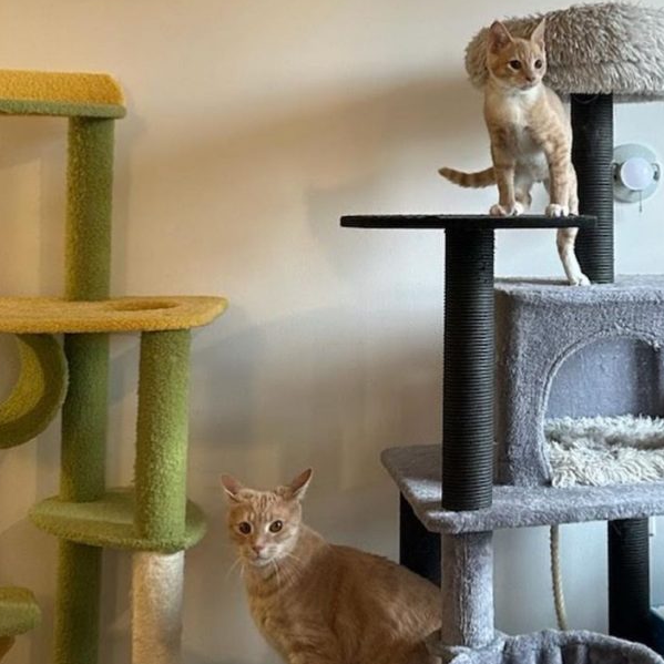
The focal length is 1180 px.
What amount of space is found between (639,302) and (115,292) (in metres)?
0.79

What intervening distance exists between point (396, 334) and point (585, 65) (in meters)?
0.53

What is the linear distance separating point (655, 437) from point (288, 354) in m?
0.57

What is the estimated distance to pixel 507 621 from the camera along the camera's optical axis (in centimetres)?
187

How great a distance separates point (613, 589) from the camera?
177cm

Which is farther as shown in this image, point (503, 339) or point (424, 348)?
point (424, 348)

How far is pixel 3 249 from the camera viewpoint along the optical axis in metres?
1.82

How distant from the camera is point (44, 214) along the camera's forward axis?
1.81 metres

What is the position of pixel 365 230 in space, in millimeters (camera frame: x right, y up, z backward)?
(52, 158, -1832)

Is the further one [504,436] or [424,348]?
[424,348]

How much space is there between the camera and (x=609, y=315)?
1499mm

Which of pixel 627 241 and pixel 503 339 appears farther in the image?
pixel 627 241

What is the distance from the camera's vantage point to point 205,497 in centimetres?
184

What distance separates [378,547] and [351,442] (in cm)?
17

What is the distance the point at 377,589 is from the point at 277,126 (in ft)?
2.36

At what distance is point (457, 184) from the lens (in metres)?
1.69

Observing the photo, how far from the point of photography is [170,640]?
162 centimetres

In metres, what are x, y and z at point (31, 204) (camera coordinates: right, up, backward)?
(-0.45, 0.19, -1.81)

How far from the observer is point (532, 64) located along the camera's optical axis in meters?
1.43

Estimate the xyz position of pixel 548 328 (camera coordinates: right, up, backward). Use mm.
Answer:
(276, 4, -1494)

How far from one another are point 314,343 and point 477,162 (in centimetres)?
38
